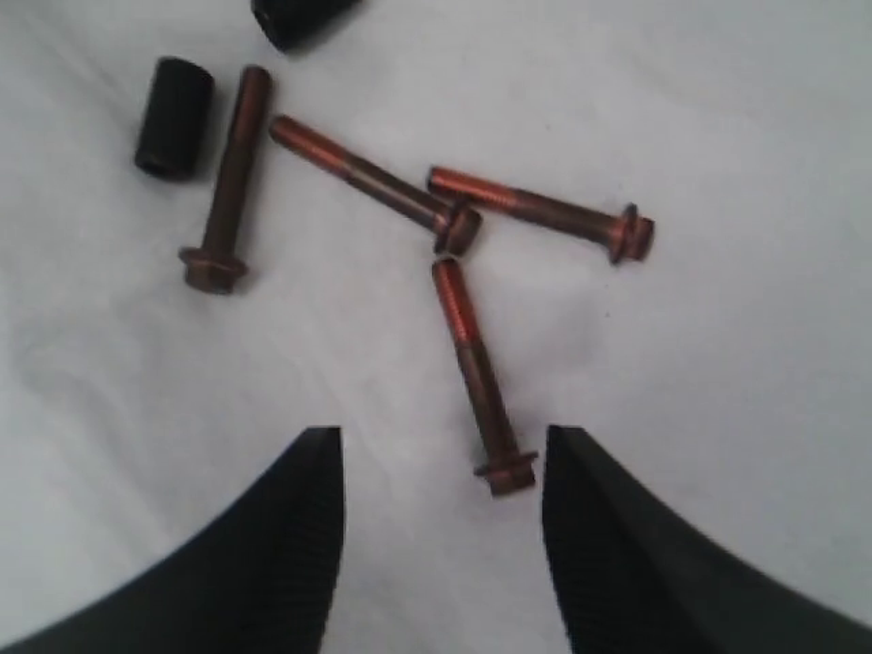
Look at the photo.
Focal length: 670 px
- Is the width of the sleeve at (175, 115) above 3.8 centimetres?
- no
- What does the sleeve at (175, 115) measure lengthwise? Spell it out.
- three centimetres
